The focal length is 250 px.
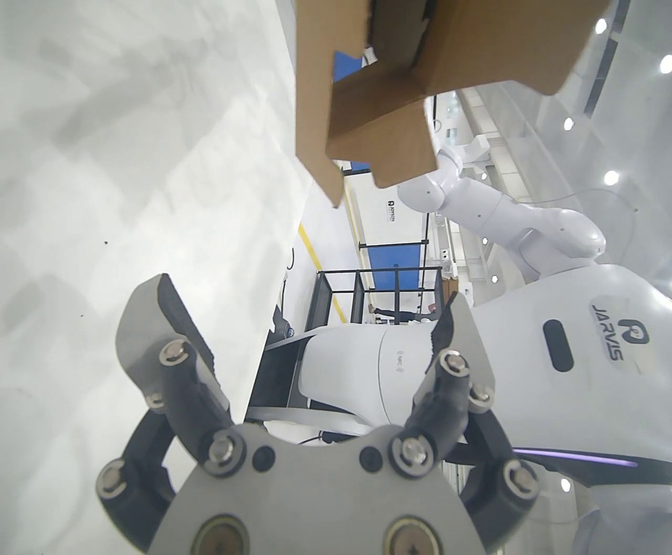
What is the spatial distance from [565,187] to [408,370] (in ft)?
16.66

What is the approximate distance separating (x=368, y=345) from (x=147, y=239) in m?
0.41

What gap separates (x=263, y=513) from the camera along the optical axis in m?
0.05

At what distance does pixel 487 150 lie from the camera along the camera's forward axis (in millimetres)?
4839

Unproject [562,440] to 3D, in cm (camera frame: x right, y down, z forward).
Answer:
(29.0, 19.0, 27.6)

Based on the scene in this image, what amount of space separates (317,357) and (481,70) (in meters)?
0.52

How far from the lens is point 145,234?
0.661 ft

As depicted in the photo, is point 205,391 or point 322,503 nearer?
point 322,503

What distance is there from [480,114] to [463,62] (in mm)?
6985

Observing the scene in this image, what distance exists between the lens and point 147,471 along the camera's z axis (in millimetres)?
67

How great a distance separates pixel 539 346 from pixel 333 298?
2.43m

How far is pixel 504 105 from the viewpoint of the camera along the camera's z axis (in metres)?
4.85

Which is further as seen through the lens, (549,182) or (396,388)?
(549,182)

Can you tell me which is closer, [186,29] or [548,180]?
[186,29]

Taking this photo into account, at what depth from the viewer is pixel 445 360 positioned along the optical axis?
8.2cm

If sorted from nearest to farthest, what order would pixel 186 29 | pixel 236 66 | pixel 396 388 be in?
pixel 186 29, pixel 236 66, pixel 396 388

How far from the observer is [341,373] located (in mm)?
496

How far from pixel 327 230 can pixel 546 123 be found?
451.2 cm

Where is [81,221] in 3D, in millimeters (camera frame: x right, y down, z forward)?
(-158, -40, 156)

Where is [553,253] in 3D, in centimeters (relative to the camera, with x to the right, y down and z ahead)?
(42.5, -5.3, 43.9)

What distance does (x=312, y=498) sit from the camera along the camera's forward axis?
0.05 m

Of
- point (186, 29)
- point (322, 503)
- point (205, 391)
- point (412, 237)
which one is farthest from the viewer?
point (412, 237)

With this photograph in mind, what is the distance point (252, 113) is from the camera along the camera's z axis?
0.36 m
